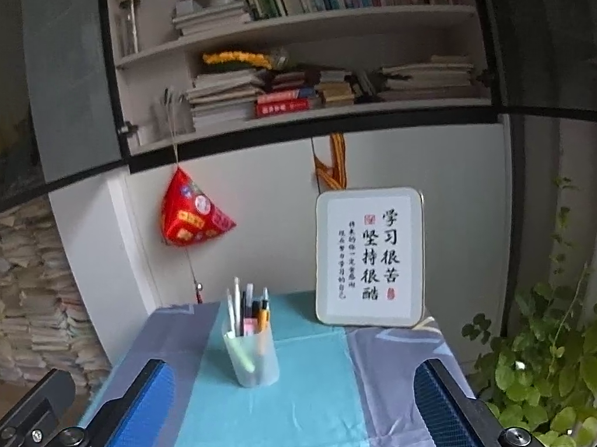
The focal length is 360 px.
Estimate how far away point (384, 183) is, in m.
0.872
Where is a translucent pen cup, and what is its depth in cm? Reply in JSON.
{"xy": [251, 355], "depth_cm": 48.9}
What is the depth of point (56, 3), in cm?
64.0
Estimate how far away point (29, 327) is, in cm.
117.7
